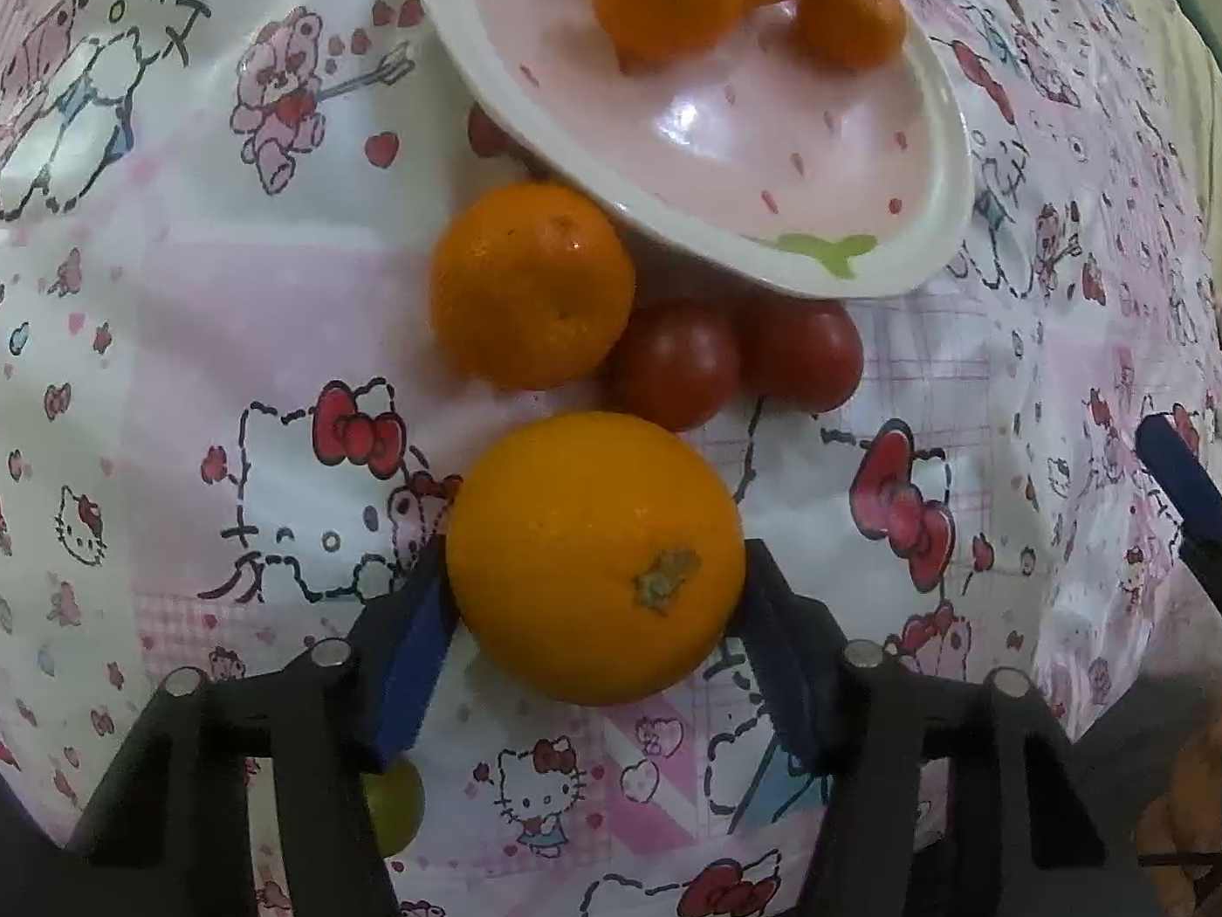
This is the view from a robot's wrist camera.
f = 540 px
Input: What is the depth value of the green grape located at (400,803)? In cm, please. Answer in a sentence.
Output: The distance between the lens and the green grape located at (400,803) is 9.3 centimetres.
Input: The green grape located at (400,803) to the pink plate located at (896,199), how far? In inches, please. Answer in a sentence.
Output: Going straight from the green grape located at (400,803) to the pink plate located at (896,199) covers 8.9 inches.
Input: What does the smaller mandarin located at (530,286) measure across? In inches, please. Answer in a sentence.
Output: The span of the smaller mandarin located at (530,286) from edge to edge is 1.6 inches.
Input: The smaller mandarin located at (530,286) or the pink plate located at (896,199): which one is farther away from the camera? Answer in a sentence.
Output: Of the two, the smaller mandarin located at (530,286) and the pink plate located at (896,199), the farther is the pink plate.
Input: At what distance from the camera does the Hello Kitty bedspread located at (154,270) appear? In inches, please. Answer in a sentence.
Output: The Hello Kitty bedspread located at (154,270) has a depth from the camera of 3.6 inches.
